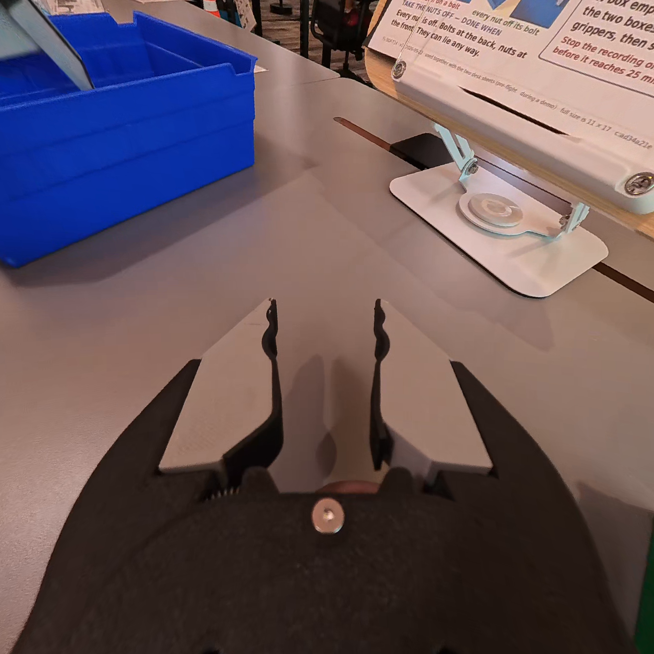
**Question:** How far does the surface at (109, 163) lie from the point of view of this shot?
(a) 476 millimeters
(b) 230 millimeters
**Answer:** b

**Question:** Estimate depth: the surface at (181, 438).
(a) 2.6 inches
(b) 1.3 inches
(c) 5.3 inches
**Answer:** a

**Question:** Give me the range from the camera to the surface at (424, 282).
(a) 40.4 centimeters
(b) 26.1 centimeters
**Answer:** b

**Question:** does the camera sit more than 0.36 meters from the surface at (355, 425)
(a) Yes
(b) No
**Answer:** b

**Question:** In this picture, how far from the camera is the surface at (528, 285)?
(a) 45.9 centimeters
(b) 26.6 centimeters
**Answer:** b

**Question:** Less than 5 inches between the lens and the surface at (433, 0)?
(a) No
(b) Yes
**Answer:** a

